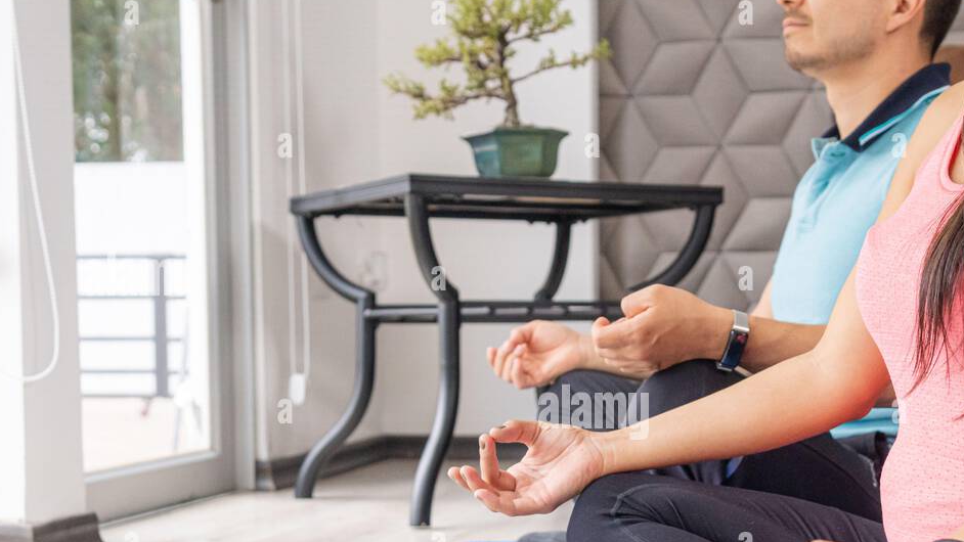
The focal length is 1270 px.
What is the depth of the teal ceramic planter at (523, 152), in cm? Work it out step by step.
Edges: (465, 138), (563, 140)
Actual size ≈ 23.4 cm
Size in pixels = √((563 − 465)² + (140 − 138)²) = 98 px
Depth = focal length × actual size / size in pixels = 1270 × 23.4 / 98 = 303.2 cm
